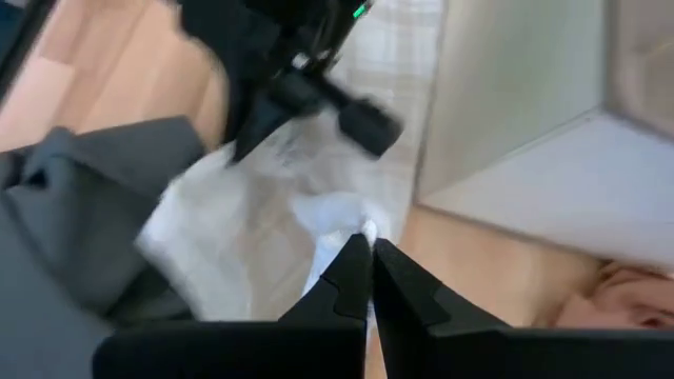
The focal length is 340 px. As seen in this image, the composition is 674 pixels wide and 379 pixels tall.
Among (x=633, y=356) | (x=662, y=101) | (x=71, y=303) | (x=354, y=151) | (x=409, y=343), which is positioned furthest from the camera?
(x=662, y=101)

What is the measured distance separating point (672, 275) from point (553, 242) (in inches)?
4.49

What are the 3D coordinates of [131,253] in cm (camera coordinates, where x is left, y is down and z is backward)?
(12.9, 3.8, -21.1)

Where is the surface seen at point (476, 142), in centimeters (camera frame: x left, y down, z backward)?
(-9.7, -3.4, -23.5)

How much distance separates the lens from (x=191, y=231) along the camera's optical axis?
223mm

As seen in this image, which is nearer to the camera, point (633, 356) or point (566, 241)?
point (633, 356)

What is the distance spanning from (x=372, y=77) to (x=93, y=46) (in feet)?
0.822

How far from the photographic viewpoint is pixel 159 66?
0.301 m

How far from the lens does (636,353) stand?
0.114 ft

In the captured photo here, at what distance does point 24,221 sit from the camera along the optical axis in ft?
0.634

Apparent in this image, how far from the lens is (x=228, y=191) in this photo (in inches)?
9.74

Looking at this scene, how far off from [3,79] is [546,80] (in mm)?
388

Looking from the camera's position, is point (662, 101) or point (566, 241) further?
point (662, 101)

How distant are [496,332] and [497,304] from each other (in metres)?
0.322

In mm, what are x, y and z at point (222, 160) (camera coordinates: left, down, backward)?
(81, -22, -241)

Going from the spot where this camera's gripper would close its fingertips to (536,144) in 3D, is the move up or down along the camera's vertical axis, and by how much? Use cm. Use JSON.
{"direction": "up", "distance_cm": 4.3}

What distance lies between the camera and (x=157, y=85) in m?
0.297

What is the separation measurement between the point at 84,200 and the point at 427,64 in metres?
0.319

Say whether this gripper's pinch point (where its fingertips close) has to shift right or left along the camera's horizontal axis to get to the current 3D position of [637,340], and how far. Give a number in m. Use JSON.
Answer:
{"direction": "right", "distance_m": 0.020}

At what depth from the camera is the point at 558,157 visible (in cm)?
18.2

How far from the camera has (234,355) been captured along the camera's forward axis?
0.114 ft

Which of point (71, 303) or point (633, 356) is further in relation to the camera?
point (71, 303)

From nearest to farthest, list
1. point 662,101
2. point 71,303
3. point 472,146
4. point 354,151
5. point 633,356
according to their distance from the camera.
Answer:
1. point 633,356
2. point 71,303
3. point 472,146
4. point 354,151
5. point 662,101

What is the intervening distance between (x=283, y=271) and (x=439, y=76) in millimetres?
241

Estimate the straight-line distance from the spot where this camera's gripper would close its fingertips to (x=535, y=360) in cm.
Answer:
7.5

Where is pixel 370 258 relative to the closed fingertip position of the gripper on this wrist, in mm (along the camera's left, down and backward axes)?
(2, -1, 22)

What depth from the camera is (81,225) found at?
20.5 centimetres
